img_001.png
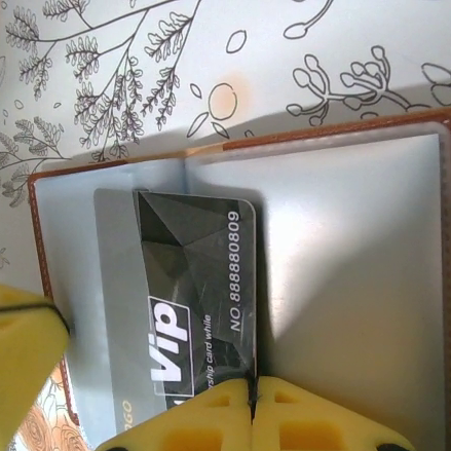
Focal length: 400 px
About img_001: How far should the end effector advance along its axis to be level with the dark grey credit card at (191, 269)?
1.5 centimeters
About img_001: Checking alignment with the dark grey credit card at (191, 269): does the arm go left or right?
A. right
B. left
B.
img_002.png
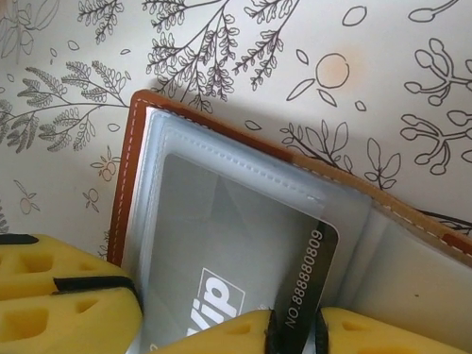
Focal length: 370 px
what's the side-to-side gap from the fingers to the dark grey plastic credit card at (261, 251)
left: 0.9 centimeters
